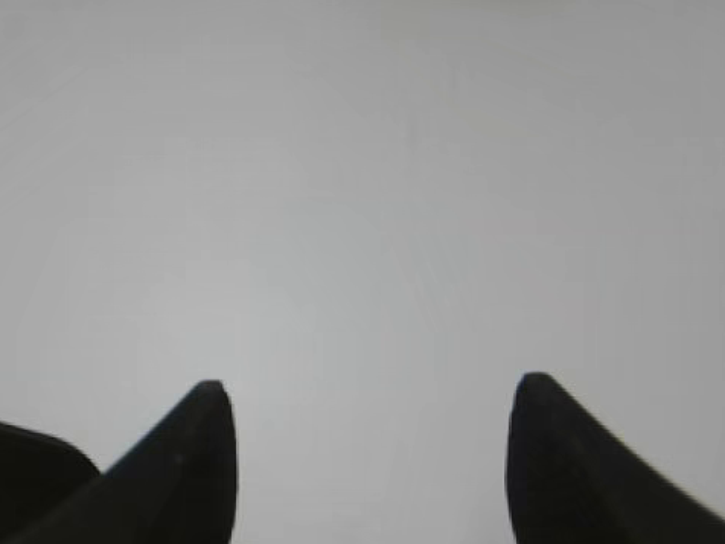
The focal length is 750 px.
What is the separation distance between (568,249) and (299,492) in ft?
0.60

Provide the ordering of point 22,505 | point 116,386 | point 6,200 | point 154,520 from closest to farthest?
point 154,520, point 22,505, point 116,386, point 6,200

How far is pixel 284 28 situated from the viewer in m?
0.46

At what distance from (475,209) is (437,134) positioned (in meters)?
0.05

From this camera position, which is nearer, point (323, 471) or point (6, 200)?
point (323, 471)

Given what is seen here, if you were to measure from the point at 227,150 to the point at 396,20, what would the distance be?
5.52 inches

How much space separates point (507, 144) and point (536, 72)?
59 millimetres

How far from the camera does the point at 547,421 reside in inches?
3.94

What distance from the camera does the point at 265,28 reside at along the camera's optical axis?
462 millimetres

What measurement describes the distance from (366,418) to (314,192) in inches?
5.04

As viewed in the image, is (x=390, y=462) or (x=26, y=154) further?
(x=26, y=154)

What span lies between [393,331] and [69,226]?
0.575 ft

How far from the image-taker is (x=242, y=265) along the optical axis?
37.8cm

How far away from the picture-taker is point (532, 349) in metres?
0.36

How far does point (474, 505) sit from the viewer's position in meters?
0.32

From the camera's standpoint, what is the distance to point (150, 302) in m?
0.37

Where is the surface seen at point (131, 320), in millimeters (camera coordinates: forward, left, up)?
(364, 111, -23)

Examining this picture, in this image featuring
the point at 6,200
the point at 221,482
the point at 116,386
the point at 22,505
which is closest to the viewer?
the point at 221,482

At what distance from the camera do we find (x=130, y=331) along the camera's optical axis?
1.184 ft

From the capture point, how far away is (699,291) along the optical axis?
0.37 metres

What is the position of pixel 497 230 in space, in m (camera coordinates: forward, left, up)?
(0.391, -0.071, 0.022)

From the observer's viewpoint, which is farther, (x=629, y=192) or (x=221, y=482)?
(x=629, y=192)

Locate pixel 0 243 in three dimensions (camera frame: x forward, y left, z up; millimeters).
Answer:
(384, 182, 14)
